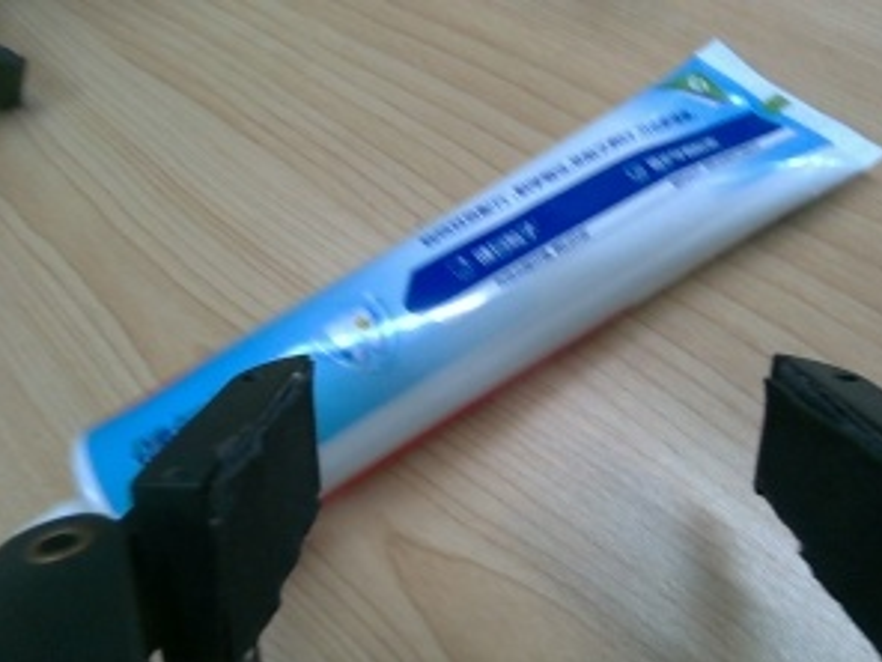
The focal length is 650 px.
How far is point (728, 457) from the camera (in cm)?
13.8
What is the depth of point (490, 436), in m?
0.149
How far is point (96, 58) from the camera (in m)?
0.244
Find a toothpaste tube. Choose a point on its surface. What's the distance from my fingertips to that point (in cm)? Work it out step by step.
Where the fingertips would meet: at (532, 395), depth: about 11.2 cm
Toothpaste tube: at (713, 153), depth: about 15.4 cm
Forward = object depth - fingertip depth = 15.4 - 11.2 = 4.2 cm
Right of the fingertips: about 4.7 cm
Down from the fingertips: about -5.5 cm
Straight-line distance = sqrt(forward^2 + right^2 + down^2) = sqrt(4.2^2 + 4.7^2 + (-5.5)^2) = 8.4 cm
